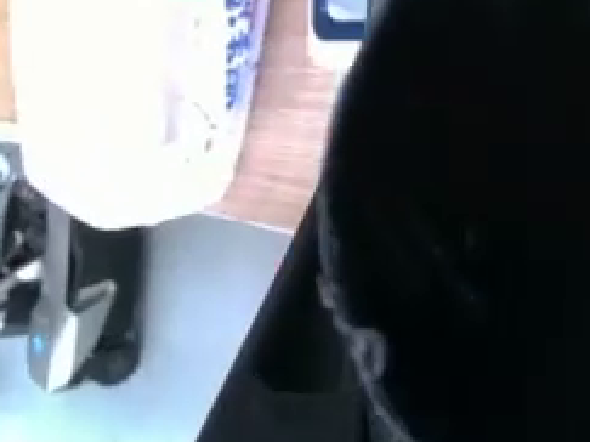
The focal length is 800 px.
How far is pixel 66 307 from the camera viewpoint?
208.1 cm

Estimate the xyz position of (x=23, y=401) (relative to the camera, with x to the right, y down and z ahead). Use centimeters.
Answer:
(-88.9, 60.4, 292.1)

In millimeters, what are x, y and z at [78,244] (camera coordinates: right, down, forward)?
(-514, 52, 2093)

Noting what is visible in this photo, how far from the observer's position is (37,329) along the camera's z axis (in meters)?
2.218

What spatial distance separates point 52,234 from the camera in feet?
7.100

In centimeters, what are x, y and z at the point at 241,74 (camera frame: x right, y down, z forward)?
(-3.5, -10.4, 57.0)

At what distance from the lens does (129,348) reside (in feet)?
7.369

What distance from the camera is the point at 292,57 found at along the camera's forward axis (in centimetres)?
60.6

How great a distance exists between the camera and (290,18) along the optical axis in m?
0.610

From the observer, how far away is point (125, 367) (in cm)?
225.2

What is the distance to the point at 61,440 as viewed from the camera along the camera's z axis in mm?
2657

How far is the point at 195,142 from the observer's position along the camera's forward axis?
0.600 m
